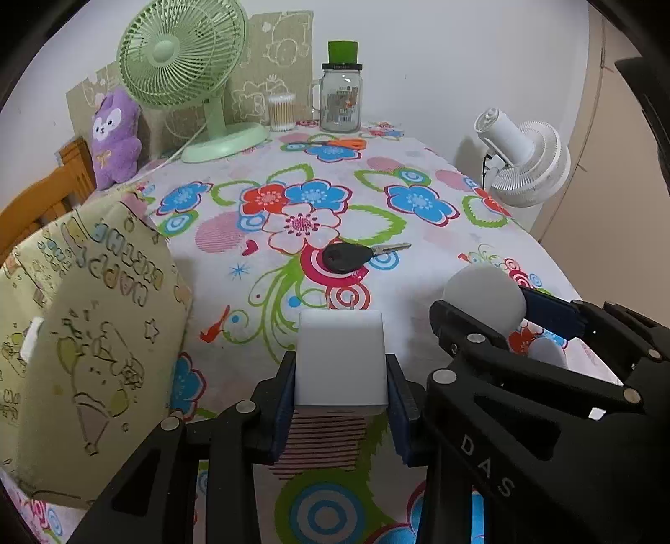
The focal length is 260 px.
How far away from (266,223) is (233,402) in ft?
0.529

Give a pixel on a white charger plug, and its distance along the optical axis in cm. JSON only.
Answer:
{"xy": [340, 360], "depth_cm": 10.4}

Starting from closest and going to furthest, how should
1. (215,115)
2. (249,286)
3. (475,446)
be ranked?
(475,446) → (249,286) → (215,115)

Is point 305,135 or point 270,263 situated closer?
point 270,263

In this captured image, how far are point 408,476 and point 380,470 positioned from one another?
1.6 centimetres

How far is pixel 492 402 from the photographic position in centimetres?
5.3

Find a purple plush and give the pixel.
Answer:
(115, 134)

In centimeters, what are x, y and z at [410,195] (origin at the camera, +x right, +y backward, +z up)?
(8.1, -26.6, 10.9)

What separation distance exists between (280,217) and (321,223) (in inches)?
1.60

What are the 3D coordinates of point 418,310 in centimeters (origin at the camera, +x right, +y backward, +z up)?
(5.5, -16.9, -1.2)

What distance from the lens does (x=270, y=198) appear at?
0.843ft

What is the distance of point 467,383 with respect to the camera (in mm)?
62

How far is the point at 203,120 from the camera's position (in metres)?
0.415

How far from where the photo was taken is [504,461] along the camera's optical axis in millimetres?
36

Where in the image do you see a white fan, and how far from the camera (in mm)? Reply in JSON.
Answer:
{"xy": [528, 163], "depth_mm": 462}

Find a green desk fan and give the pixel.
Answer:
(180, 63)

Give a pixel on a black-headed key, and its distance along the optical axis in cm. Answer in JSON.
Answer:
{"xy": [356, 256], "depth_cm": 19.6}

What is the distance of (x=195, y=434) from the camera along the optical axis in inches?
2.49

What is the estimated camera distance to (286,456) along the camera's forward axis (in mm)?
111

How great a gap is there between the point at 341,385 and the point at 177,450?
6.6 cm

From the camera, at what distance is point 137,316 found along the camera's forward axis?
0.325ft

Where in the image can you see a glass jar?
[340,98]

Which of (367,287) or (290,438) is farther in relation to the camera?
(367,287)
